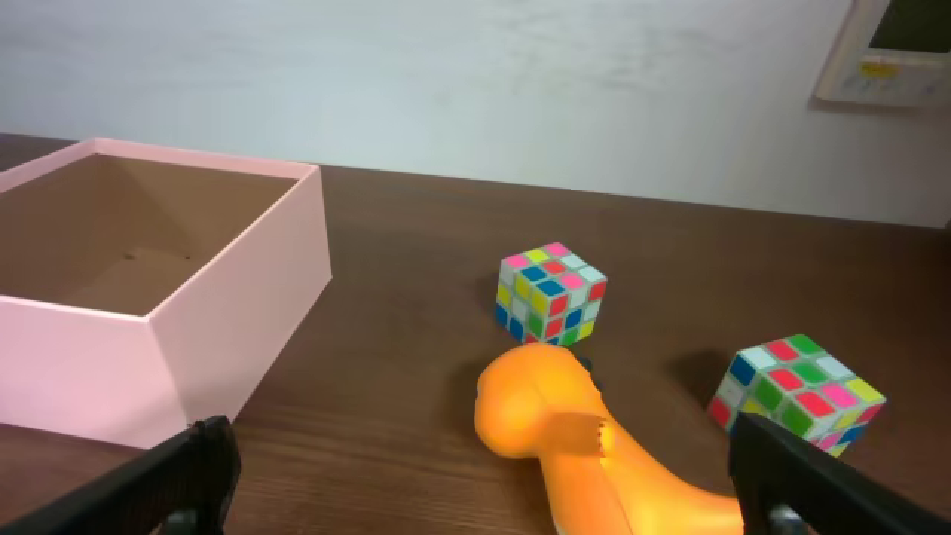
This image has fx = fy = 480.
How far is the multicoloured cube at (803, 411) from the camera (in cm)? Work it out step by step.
True size: about 8.1 cm
Edges: (735, 358), (846, 445)
Size in the image = sqrt((846 - 735)^2 + (445 - 358)^2) = 141 px
Depth = focal length * true size / size in the image = 480 * 8.1 / 141 = 27.6 cm
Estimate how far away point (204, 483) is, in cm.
8.4
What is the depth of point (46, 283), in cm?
35.2
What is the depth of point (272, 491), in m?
0.26
